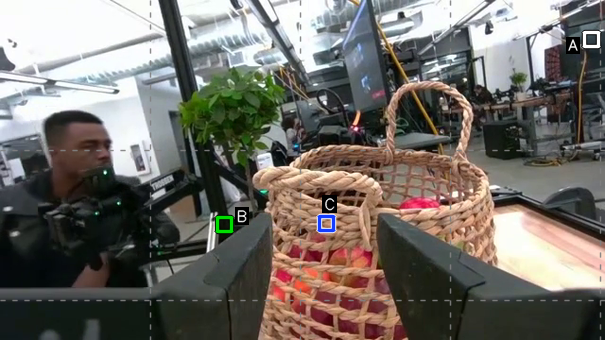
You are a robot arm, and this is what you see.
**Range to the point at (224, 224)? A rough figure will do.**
Looks like 0.8 meters.

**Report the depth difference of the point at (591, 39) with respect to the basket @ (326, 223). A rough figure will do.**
Close to 3.3 meters.

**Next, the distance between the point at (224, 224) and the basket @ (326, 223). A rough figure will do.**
It's about 0.6 meters.

